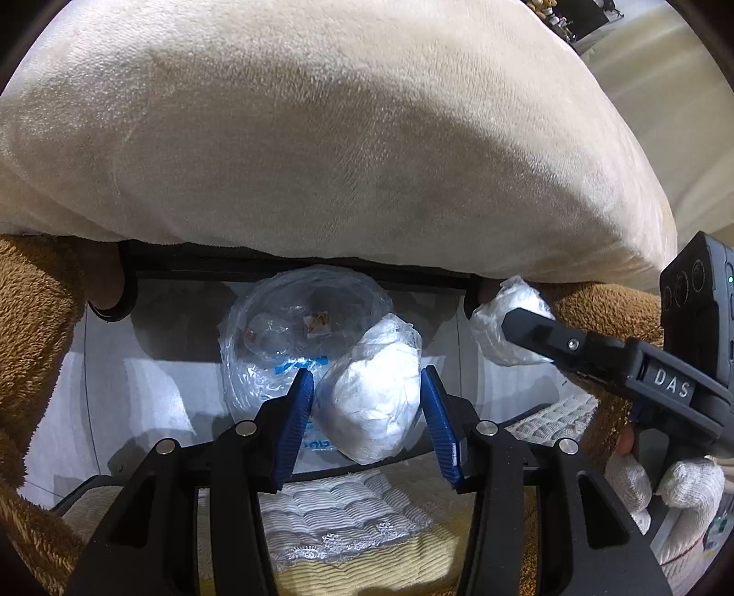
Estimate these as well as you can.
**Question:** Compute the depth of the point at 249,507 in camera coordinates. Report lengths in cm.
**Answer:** Around 4.8 centimetres.

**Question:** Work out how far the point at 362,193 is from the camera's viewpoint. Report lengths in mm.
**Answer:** Around 127 millimetres.

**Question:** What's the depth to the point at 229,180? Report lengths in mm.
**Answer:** Around 104 millimetres.

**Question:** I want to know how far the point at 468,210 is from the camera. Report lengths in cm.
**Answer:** Around 14.7 centimetres.

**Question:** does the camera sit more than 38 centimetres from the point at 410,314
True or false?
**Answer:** True.

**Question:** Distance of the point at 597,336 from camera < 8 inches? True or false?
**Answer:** True.

